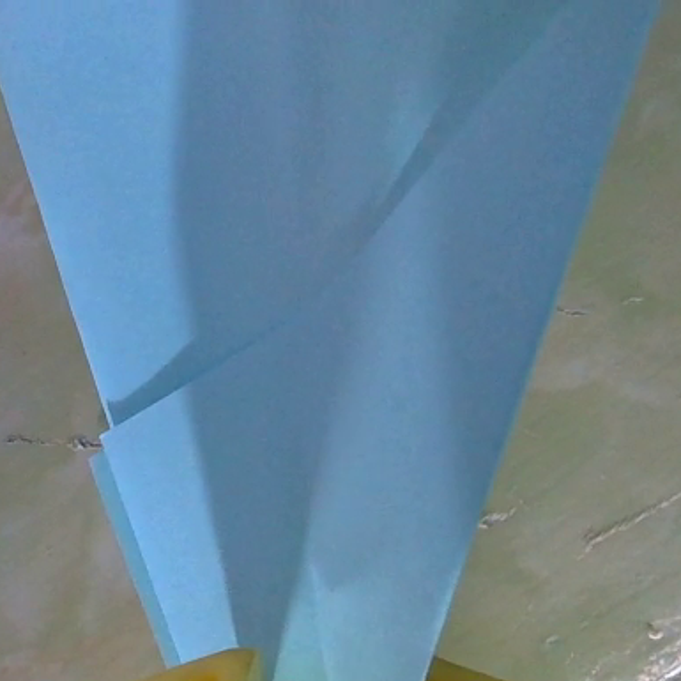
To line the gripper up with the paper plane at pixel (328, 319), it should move 0.1 centimetres right and 3.6 centimetres up.
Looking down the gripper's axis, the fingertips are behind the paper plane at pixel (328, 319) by 2.9 centimetres.
